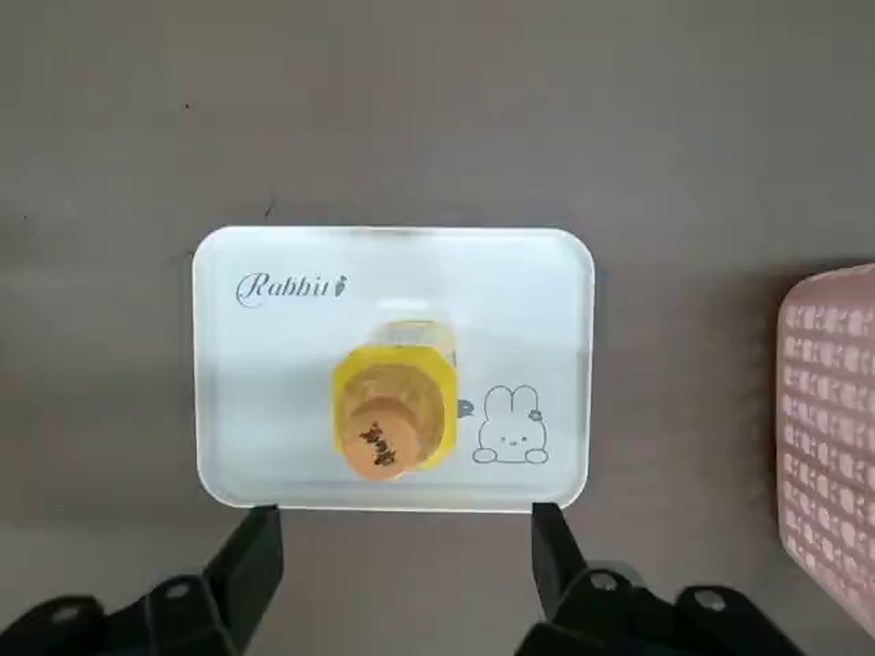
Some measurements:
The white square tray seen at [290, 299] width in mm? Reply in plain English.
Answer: I'd put it at 311 millimeters.
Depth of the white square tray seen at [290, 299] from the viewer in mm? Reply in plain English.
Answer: Estimated at 413 millimeters.
